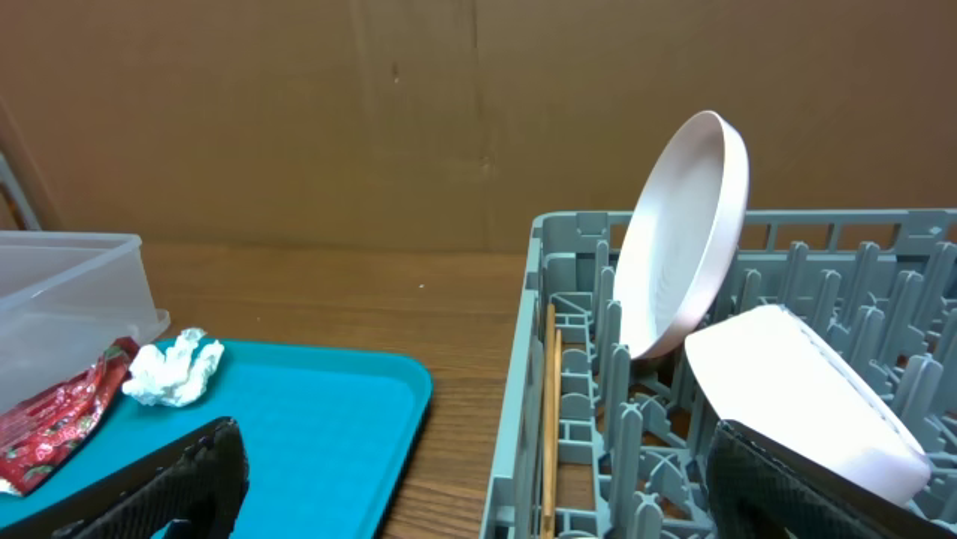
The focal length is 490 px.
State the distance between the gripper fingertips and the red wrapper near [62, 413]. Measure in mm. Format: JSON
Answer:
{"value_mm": 416}
